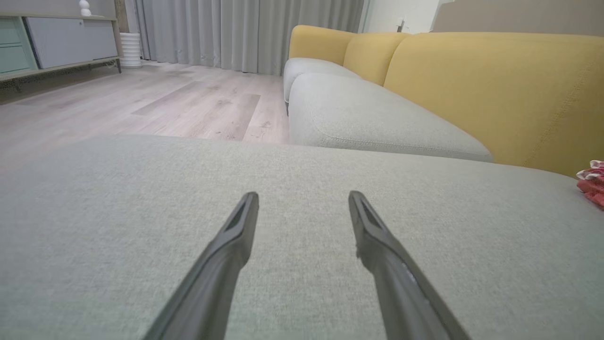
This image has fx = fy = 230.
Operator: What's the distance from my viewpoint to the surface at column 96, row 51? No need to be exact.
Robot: Roughly 185 centimeters.
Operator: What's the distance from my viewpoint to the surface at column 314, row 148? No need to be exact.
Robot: Roughly 41 centimeters.
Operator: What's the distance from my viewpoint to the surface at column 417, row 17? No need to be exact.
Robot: Roughly 169 centimeters.
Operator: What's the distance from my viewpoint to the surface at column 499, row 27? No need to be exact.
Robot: Roughly 100 centimeters.
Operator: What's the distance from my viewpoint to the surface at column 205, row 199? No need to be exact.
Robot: Roughly 24 centimeters.
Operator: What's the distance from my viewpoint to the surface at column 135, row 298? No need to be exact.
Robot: Roughly 15 centimeters.
